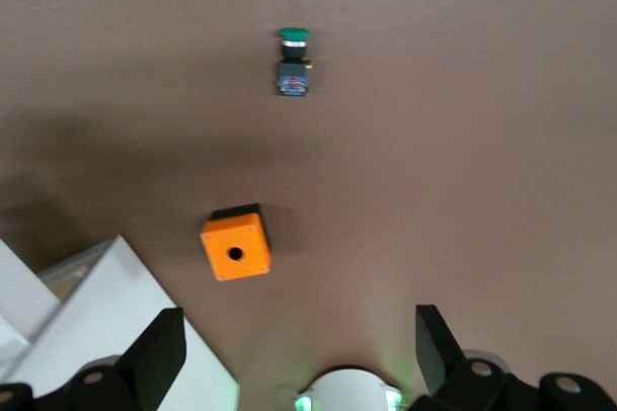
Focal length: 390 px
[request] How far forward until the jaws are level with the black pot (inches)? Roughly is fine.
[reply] Not in the image
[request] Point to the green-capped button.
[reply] <292, 57>
